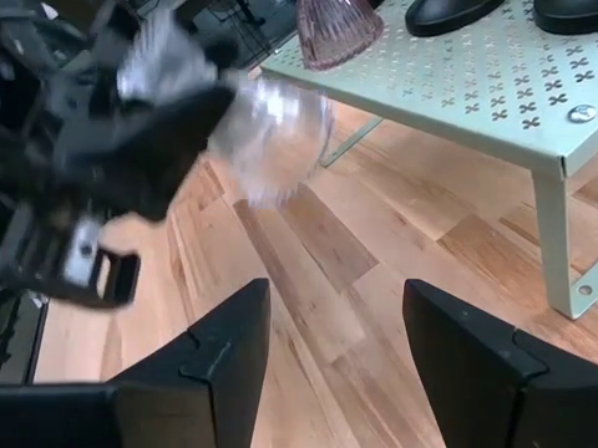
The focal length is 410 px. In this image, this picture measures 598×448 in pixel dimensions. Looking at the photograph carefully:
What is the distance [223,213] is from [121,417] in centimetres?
51.4

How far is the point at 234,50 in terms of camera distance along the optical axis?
190 millimetres

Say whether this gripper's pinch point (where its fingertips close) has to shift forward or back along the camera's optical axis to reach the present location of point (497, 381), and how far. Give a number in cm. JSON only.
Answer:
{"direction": "back", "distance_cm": 4.6}

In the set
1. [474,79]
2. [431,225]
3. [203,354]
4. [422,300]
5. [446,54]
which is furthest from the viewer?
[431,225]

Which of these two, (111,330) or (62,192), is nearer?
(62,192)

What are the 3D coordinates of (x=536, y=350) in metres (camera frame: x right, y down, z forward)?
(0.039, 0.021, 0.065)

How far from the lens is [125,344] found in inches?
17.96

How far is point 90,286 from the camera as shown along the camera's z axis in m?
0.178

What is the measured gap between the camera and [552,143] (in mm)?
157

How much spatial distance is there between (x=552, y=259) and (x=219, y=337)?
0.211m

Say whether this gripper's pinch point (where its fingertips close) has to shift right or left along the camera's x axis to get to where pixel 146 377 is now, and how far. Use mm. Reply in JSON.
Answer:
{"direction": "left", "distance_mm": 33}

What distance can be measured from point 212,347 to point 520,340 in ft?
0.172

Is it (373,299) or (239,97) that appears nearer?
(239,97)

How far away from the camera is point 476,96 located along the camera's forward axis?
201 mm

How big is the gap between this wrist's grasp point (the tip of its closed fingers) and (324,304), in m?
0.242

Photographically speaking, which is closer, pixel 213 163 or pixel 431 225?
pixel 431 225

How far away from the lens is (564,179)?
161 mm

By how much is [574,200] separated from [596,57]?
0.145 meters

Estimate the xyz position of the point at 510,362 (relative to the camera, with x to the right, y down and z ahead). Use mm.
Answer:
(33, 21, 61)

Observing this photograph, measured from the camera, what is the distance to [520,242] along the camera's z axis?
0.291m

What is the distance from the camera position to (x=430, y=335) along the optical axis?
0.086 metres

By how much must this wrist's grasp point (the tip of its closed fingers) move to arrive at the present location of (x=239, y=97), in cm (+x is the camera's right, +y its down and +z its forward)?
(-3.8, -7.6, 7.4)

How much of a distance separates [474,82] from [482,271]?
5.62 inches

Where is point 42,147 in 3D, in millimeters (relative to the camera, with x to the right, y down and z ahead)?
(-116, -35, 182)

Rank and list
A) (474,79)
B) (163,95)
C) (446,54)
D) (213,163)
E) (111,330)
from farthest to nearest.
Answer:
1. (213,163)
2. (111,330)
3. (446,54)
4. (474,79)
5. (163,95)

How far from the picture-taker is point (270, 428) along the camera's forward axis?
294mm

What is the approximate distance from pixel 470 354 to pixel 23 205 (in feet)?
0.620
